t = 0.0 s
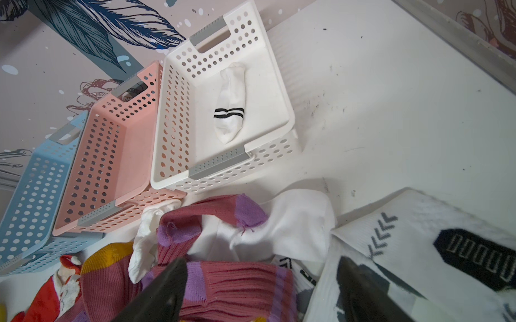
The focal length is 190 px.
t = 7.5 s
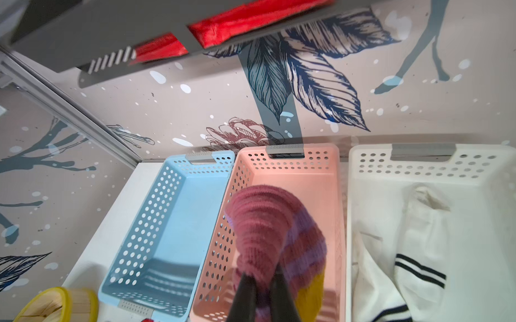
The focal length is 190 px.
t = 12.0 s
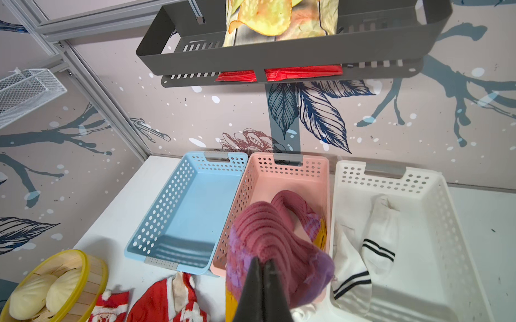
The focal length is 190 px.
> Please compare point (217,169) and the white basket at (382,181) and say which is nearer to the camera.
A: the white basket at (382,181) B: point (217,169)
A
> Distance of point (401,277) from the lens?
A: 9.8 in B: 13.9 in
B
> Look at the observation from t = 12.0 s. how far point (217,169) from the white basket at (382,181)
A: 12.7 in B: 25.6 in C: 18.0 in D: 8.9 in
C
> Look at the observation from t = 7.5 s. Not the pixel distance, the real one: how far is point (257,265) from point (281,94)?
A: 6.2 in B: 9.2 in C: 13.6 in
C
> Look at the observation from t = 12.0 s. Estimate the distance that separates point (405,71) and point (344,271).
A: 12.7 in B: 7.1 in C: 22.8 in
A
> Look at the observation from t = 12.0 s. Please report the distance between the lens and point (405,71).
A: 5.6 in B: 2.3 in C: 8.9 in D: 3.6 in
C
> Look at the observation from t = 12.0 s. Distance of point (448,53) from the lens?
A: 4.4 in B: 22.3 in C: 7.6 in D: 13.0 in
D
